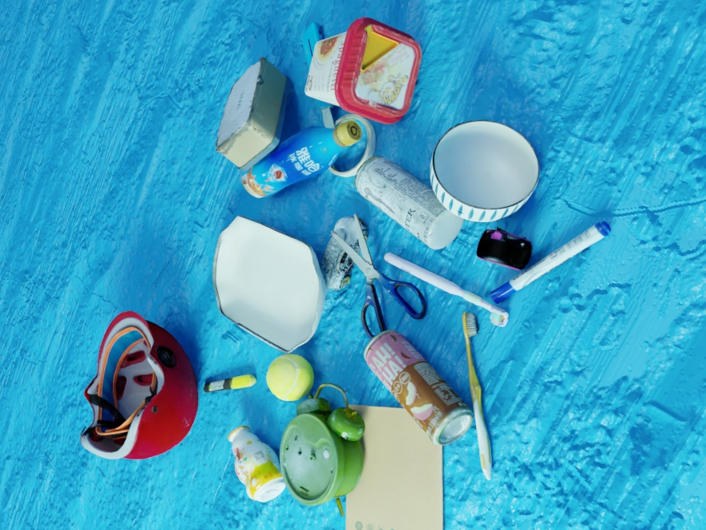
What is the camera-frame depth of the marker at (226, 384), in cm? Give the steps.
Edges: (203, 388), (256, 379)
Real size parallel to the image plane ≈ 8.4 cm
Size in pixels = sqrt((256 - 203)^2 + (388 - 379)^2) = 54 px
Focal length ≈ 740 px
Depth = focal length * real size / size in pixels = 740 * 8.4 / 54 = 115.1 cm
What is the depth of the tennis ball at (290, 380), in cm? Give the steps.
Edges: (265, 377), (314, 377)
Real size parallel to the image plane ≈ 6.7 cm
Size in pixels = 314 - 265 = 49 px
Depth = focal length * real size / size in pixels = 740 * 6.7 / 49 = 101.2 cm
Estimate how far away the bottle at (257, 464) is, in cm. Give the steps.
Edges: (243, 425), (267, 502)
Real size parallel to the image plane ≈ 11.5 cm
Size in pixels = sqrt((267 - 243)^2 + (502 - 425)^2) = 81 px
Depth = focal length * real size / size in pixels = 740 * 11.5 / 81 = 105.1 cm
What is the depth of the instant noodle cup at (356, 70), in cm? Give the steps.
Edges: (312, 46), (416, 83)
Real size parallel to the image plane ≈ 14.4 cm
Size in pixels = sqrt((416 - 312)^2 + (83 - 46)^2) = 110 px
Depth = focal length * real size / size in pixels = 740 * 14.4 / 110 = 96.9 cm
